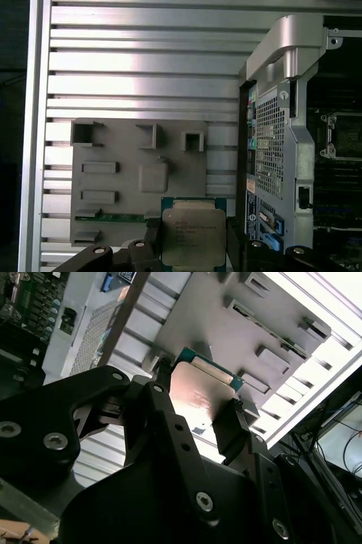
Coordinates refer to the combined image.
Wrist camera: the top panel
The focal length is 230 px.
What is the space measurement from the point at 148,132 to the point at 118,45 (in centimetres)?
15.7

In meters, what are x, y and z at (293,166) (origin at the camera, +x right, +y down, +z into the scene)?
(0.104, 0.026, 0.205)

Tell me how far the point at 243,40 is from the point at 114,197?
335 millimetres

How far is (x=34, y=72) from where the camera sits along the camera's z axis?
0.377 m

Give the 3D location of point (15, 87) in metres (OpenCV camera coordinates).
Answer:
(-0.917, -0.282, 1.233)

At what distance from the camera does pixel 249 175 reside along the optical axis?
0.337m

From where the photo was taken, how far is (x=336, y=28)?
0.205 meters

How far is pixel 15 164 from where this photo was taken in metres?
1.220

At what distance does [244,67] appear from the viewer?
1.089ft

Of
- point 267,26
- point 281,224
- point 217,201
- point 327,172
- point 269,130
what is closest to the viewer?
point 217,201

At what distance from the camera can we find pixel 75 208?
0.362 meters

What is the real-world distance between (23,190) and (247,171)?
0.370 metres

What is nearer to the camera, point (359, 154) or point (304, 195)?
point (304, 195)

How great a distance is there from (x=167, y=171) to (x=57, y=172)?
9.52 inches

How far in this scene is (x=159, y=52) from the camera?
379 millimetres

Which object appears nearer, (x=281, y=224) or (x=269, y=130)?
(x=281, y=224)

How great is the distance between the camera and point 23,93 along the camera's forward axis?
1234 millimetres
